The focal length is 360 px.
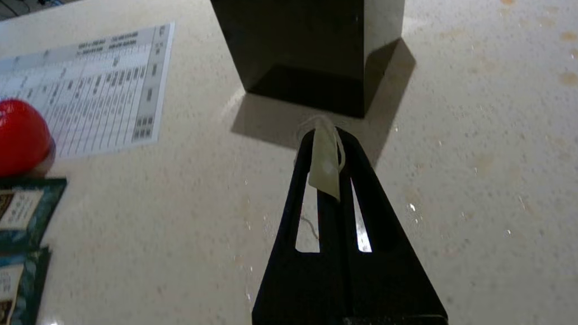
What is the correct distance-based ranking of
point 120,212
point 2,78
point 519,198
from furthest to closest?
point 2,78, point 120,212, point 519,198

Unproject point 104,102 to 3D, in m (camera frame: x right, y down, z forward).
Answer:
(-0.202, -0.066, 0.404)

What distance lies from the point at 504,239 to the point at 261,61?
0.24 m

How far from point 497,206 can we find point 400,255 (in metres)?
0.23

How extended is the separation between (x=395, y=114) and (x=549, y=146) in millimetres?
125

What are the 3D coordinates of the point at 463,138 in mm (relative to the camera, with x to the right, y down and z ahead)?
(148, -20, 305)

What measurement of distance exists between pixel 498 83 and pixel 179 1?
1.374 feet

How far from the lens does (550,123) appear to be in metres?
0.30

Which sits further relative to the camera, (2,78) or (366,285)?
(2,78)

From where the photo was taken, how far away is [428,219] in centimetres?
26.9

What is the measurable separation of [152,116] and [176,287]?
0.614 ft

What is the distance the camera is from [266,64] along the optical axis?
32.8 centimetres

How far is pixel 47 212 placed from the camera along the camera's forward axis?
1.045 ft

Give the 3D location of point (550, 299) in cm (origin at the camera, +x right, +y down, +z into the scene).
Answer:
(16.5, 8.7, 22.5)

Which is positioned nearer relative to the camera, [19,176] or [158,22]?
[19,176]

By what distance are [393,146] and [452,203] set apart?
0.224ft

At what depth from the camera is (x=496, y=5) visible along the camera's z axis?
396 millimetres

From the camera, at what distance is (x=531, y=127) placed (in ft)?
0.98

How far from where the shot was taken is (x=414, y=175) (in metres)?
0.29

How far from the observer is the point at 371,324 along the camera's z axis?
0.207 feet

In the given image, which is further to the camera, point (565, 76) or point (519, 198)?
point (565, 76)

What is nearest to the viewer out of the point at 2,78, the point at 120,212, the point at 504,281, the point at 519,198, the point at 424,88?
the point at 504,281

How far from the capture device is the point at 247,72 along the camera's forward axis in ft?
1.15
